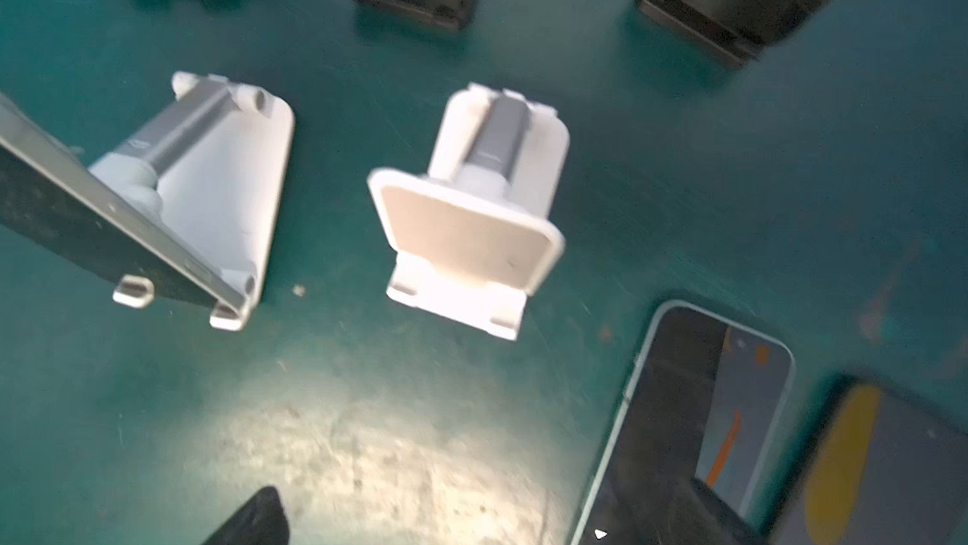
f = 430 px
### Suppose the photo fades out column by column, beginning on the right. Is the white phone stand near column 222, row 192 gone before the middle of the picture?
no

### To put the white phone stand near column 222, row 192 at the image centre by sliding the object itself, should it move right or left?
right

